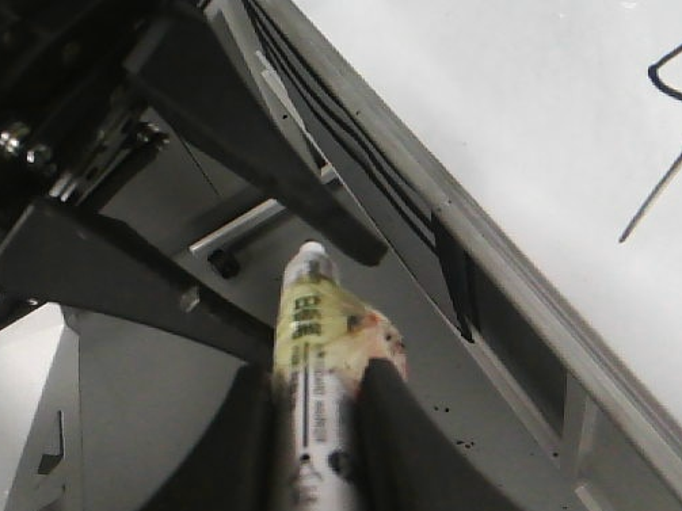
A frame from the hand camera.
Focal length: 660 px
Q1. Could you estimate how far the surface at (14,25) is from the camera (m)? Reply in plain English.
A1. The distance between the lens and the surface at (14,25) is 0.137 meters.

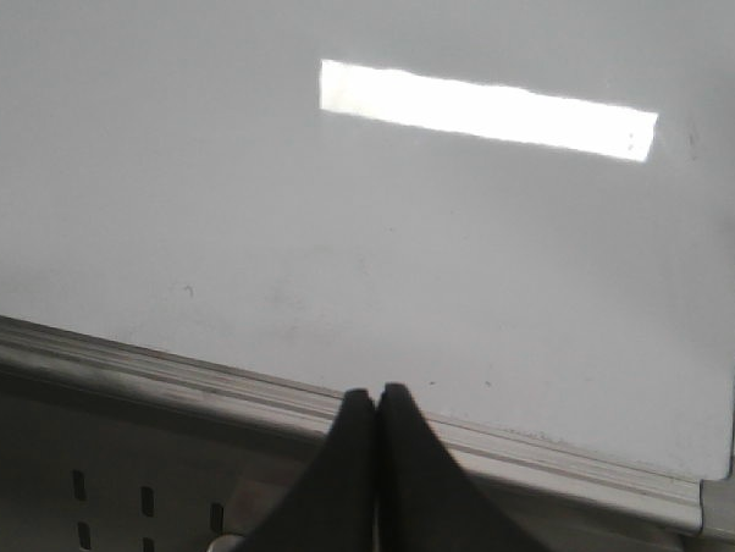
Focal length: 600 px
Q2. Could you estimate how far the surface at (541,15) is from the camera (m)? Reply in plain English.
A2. The distance between the lens and the surface at (541,15) is 0.270 meters.

